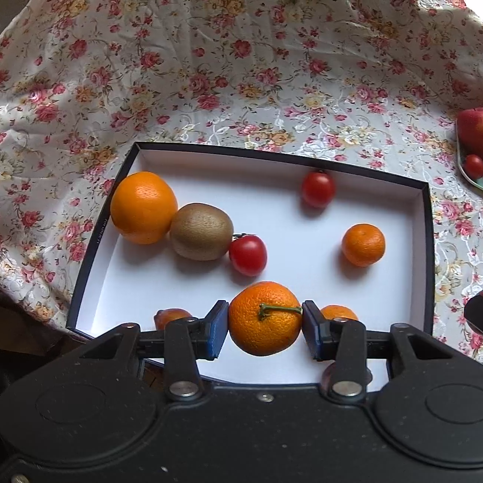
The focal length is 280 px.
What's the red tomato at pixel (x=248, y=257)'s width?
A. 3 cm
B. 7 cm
A

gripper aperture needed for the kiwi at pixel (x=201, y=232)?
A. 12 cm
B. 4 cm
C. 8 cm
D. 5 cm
D

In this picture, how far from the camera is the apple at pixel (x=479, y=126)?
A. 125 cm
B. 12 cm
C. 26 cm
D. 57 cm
C

